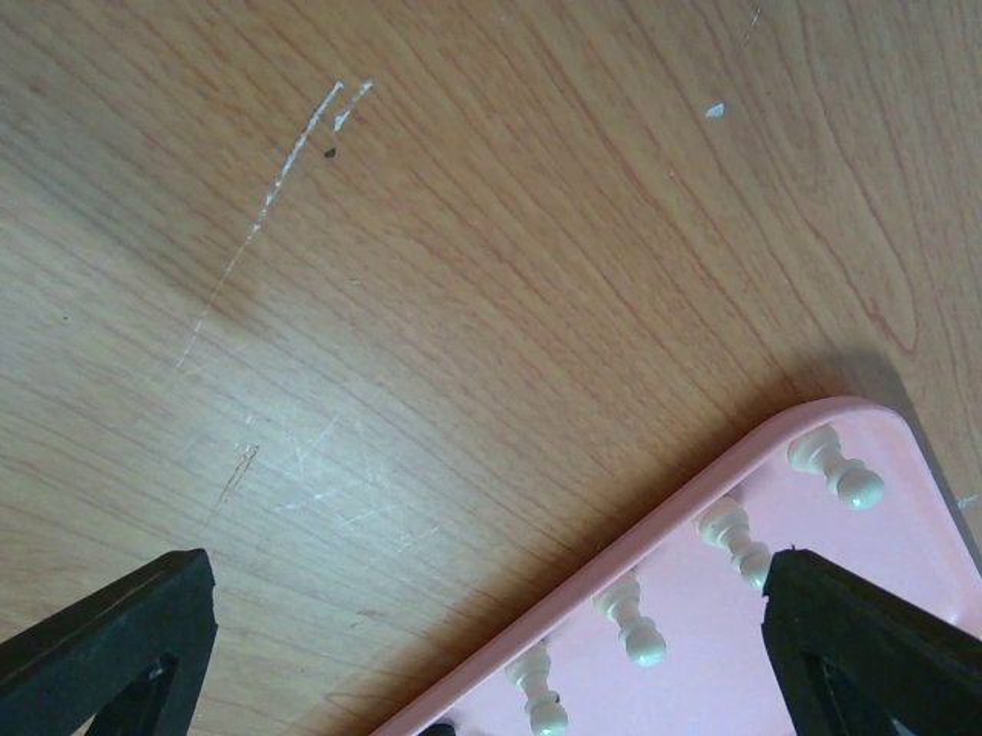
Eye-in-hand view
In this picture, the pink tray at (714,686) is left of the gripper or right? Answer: right
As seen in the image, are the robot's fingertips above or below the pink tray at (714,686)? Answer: above
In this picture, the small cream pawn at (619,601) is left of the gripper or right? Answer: right
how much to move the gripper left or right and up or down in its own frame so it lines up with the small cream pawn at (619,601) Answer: right 39 mm, down 68 mm
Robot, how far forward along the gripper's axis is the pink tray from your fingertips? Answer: 100 mm
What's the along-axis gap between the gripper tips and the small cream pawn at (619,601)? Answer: 63 mm
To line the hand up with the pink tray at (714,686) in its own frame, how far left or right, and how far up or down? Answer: right 95 mm, down 154 mm
